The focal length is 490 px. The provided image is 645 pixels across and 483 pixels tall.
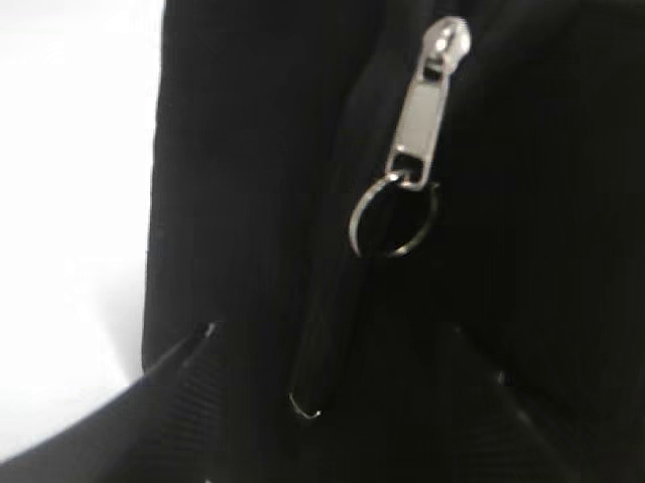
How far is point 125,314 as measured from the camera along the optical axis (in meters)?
0.21

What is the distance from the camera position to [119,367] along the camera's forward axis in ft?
0.62

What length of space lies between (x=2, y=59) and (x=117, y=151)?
0.506 feet

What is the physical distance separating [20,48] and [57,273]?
0.26 metres

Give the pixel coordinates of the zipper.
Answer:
[422,111]

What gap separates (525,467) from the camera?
0.236ft

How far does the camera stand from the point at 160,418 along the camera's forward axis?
76mm

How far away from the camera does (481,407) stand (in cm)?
9.0

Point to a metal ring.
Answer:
(394, 217)

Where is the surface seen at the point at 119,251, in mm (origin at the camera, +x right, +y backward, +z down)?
(-98, -235, 11)

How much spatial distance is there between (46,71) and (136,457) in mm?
374

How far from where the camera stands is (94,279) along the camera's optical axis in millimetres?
220

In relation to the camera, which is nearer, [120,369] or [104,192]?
[120,369]

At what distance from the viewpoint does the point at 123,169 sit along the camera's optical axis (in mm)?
285

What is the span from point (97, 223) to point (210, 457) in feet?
0.57

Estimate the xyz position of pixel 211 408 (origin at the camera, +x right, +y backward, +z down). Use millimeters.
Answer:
(-24, -103, 37)

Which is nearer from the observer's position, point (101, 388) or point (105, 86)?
point (101, 388)

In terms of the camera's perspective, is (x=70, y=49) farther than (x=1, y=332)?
Yes

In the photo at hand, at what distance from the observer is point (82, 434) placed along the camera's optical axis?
0.07m
